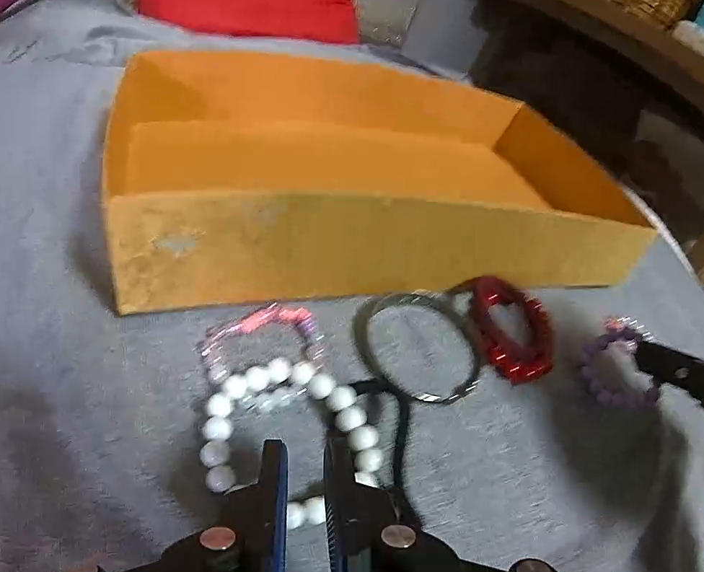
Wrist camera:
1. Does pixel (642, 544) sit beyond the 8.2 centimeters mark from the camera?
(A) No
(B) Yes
B
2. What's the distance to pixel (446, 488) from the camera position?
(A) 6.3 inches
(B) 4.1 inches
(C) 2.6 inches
A
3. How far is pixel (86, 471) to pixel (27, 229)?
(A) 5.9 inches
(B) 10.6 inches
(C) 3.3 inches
A
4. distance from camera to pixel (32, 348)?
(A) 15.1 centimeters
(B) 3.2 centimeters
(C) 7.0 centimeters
A
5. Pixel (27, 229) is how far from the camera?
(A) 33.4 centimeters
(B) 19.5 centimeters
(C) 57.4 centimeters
B
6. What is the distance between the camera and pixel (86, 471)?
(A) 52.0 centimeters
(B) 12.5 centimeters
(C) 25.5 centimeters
B
